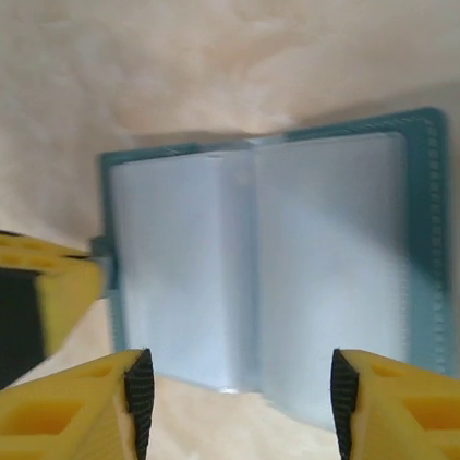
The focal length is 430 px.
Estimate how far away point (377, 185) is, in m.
0.133
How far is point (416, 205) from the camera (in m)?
0.129
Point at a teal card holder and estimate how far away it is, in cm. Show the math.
Pixel: (257, 255)
Endpoints: (262, 137), (302, 420)
Size in the image = sqrt((302 - 262)**2 + (420 - 137)**2) = 286 px
Physical size ~ 10.7 cm
Distance = focal length * physical size / size in the image = 430 * 10.7 / 286 = 16.1 cm
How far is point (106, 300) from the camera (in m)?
0.222
